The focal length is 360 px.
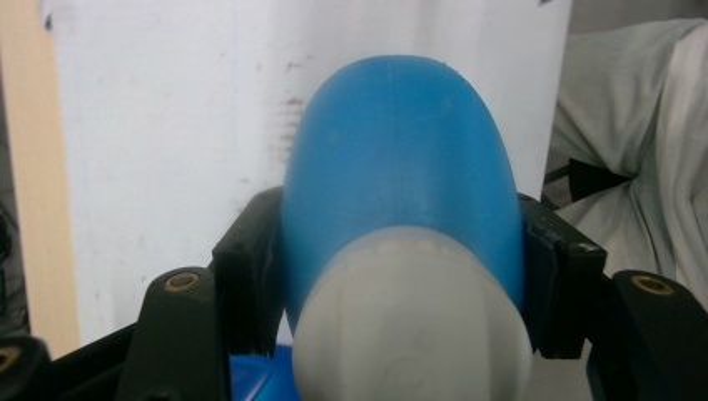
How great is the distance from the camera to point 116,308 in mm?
423

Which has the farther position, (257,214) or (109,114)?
(109,114)

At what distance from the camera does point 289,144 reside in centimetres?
35.8

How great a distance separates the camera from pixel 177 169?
0.380m

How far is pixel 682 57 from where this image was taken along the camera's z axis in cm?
38.7

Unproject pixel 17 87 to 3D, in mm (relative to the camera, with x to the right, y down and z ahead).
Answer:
(-381, -128, 408)

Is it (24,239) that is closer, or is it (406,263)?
(406,263)

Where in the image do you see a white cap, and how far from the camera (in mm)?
(413,328), 60 mm

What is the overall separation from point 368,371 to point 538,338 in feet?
0.151

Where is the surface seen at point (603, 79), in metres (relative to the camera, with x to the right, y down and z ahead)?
(0.298, -0.145, 0.430)

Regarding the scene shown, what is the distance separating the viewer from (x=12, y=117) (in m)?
0.417

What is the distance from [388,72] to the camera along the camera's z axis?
0.324 feet

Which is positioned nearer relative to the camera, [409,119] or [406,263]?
[406,263]

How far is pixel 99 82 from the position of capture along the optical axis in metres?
0.375

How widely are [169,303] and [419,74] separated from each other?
0.081 m

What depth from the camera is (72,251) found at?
0.418 m

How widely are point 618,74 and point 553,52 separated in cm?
17.7

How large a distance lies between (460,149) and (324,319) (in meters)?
0.050
